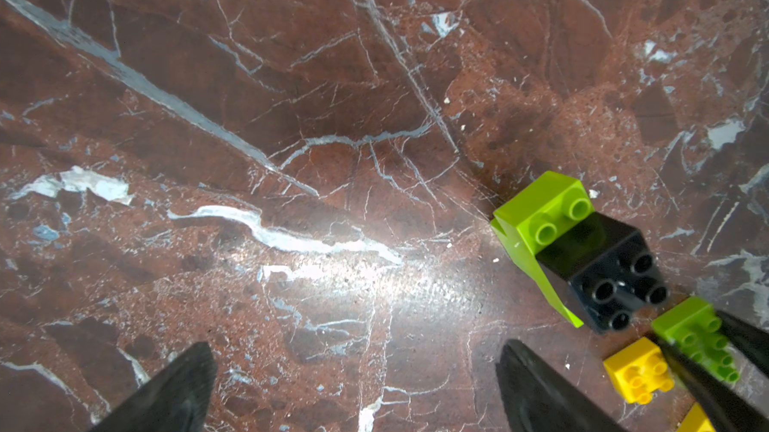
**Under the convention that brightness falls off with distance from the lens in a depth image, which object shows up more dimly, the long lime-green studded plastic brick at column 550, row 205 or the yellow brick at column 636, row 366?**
the yellow brick

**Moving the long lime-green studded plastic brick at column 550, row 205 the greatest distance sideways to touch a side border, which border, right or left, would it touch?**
left

